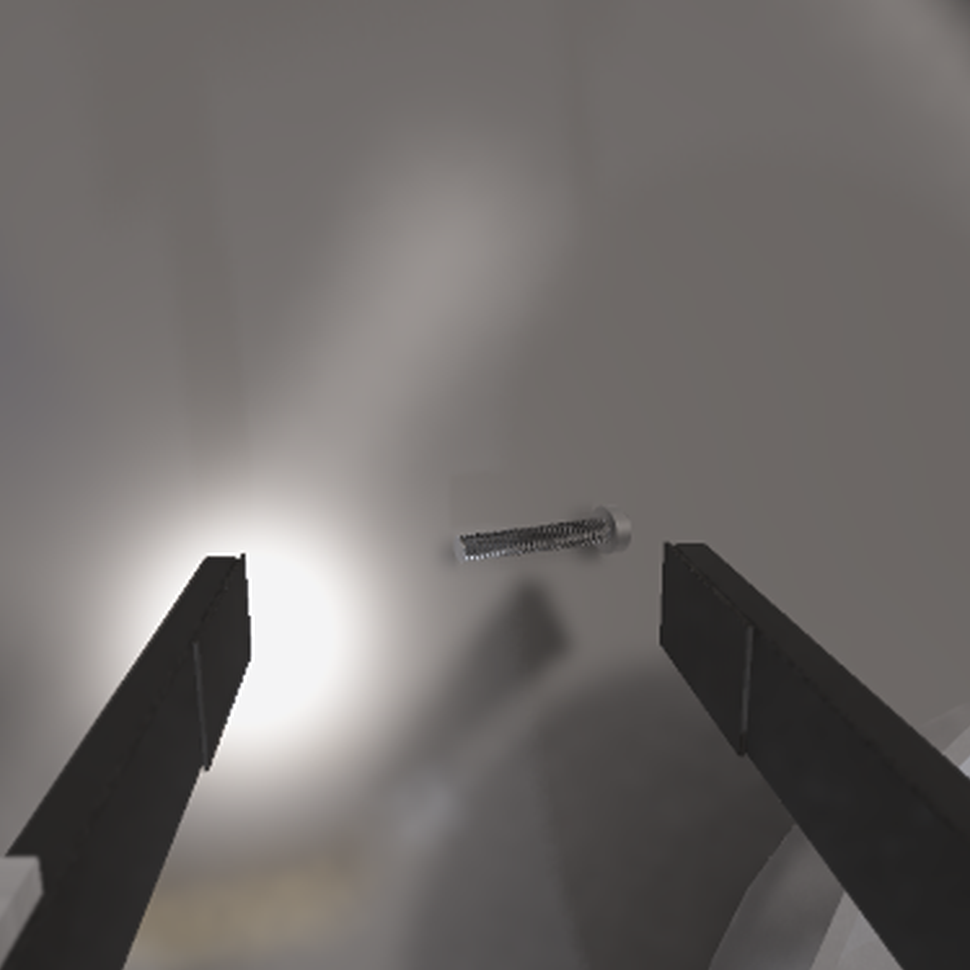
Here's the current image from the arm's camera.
The horizontal and vertical correction to target the bolt is 35 mm right and 5 mm up.
Measured in the wrist cam image, pixel (593, 334)'s vertical distance from the end effector's aim line is 48 mm up.
Measured sideways from the fingers, the position of pixel (593, 334) is 41 mm right.
